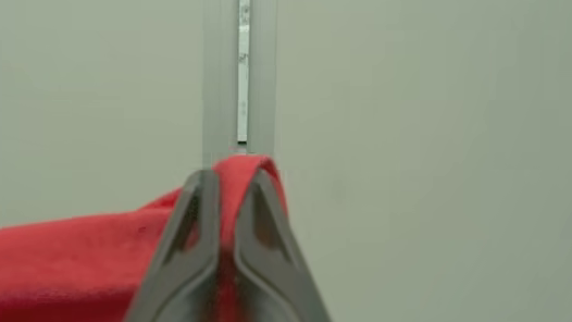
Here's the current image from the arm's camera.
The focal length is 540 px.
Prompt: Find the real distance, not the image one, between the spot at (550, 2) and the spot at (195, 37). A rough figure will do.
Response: around 34 centimeters

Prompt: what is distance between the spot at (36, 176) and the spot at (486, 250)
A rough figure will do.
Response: around 47 centimeters

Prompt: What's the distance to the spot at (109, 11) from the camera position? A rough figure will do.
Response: around 56 centimeters

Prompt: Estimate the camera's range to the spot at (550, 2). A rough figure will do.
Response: around 52 centimeters

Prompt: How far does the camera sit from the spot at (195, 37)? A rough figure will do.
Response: around 56 centimeters

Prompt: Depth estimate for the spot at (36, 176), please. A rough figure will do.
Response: around 58 centimeters

